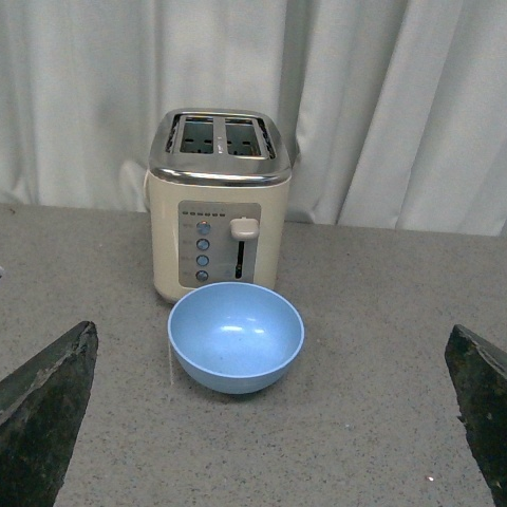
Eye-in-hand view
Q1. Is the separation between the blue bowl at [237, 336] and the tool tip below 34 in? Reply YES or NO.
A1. YES

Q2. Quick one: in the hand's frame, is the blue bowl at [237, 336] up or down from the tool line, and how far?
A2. down 9.6 in

